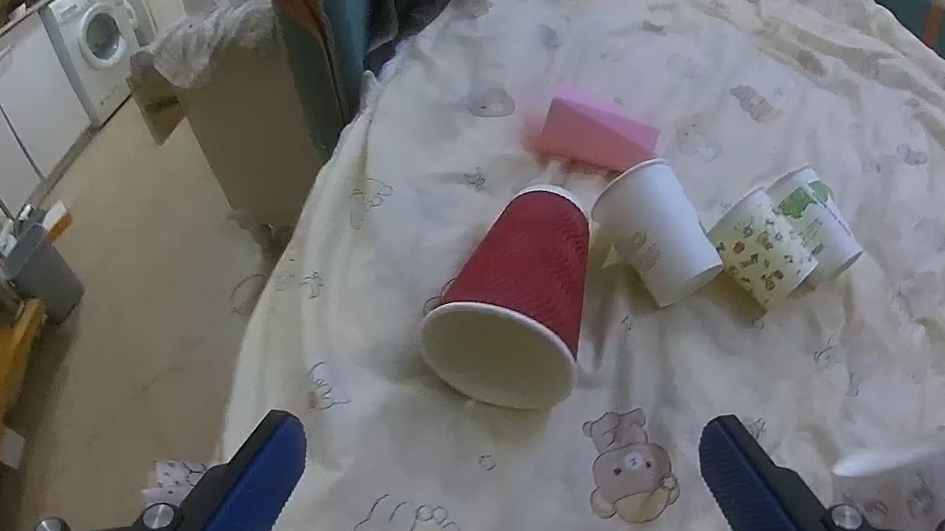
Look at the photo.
**Question:** If some code reports x(the green-print cup at pixel 764,254) > x(the red cup at pixel 500,339) for this photo, which way across the image, right or left, does its x-axis run?
**Answer:** Right

**Question:** Trimming one side off the image so that the green-print cup at pixel 764,254 stays in, which side goes, the right or left?
**Answer:** Left

